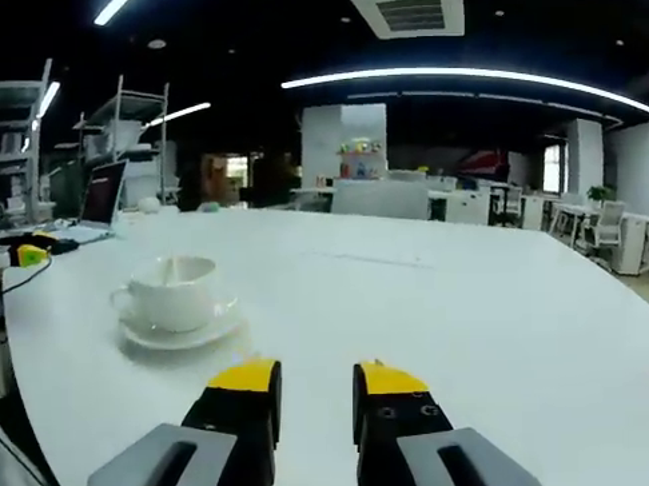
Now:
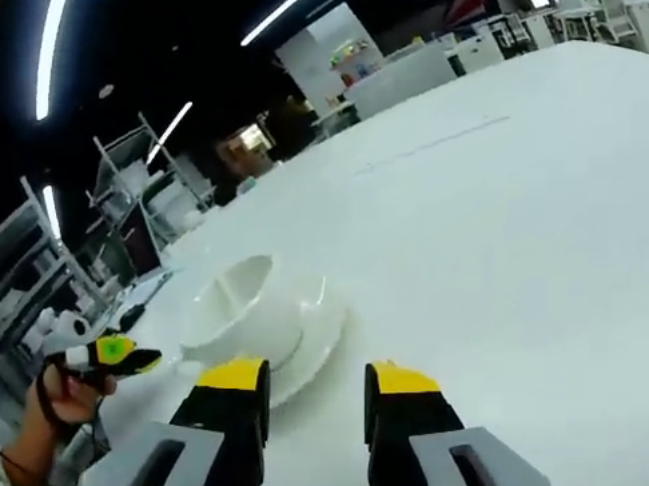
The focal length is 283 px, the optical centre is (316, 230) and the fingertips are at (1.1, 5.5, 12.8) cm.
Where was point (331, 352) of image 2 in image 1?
[220, 340]
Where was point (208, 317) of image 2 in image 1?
[155, 272]
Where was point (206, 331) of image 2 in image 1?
[149, 279]
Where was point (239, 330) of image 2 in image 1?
[171, 293]
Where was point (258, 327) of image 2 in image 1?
[184, 299]
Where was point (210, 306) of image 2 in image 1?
[160, 267]
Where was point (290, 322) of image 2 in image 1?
[205, 311]
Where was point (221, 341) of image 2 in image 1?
[156, 291]
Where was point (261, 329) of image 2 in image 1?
[185, 301]
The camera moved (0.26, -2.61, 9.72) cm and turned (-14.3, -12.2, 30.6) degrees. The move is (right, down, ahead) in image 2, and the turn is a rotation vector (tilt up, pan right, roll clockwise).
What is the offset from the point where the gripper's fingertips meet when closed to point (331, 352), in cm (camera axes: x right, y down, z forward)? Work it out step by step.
Same point in image 1: (220, 340)
Lens distortion: too large to triangulate
Estimated depth: about 19.3 cm
Right of the camera: about 1.1 cm
Down from the camera: about 9.0 cm
Offset = (right, down, depth) - fingertips = (1.1, 9.0, 19.3) - (1.1, 5.5, 12.8) = (0.0, 3.5, 6.5) cm
Is that point where the fingertips would close? no
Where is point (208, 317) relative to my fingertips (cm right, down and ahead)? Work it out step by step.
Same point in image 1: (155, 272)
Lens distortion: too large to triangulate
Estimated depth: about 21.7 cm
Right of the camera: about -9.0 cm
Down from the camera: about 7.3 cm
Offset = (right, down, depth) - fingertips = (-9.0, 7.3, 21.7) - (1.1, 5.5, 12.8) = (-10.1, 1.8, 8.9) cm
Is that point where the fingertips would close? no
